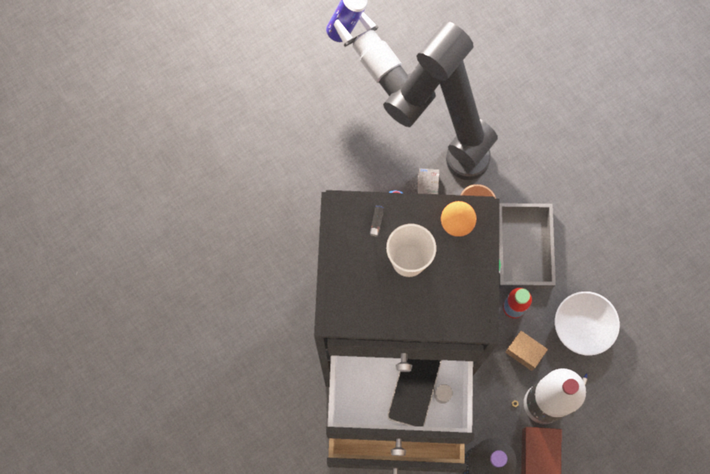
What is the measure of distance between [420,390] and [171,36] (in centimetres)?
113.7

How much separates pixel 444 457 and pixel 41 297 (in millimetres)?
994

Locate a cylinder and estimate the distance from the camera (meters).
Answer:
(443, 394), 1.894 meters

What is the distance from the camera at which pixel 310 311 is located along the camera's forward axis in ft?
7.82

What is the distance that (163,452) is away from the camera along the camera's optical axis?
230.3 centimetres

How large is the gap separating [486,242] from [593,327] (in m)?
0.72

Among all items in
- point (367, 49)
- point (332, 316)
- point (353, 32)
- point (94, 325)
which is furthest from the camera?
point (353, 32)

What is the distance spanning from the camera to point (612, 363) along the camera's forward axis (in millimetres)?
2352

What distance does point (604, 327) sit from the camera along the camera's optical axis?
2362 mm

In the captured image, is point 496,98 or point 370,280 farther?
point 496,98

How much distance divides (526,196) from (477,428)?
0.54 m

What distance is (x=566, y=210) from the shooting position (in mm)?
2444

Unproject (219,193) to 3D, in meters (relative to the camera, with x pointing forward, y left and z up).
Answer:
(2.456, 0.314, 0.100)

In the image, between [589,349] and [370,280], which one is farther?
[589,349]

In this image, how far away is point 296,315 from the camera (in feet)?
7.81

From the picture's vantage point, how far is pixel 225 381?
2.34m

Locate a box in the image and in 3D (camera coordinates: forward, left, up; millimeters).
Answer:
[526,350], at (2312, -373, -248)

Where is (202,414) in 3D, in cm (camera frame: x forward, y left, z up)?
(232.4, 33.5, -38.8)

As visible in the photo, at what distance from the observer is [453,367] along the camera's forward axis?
1947mm
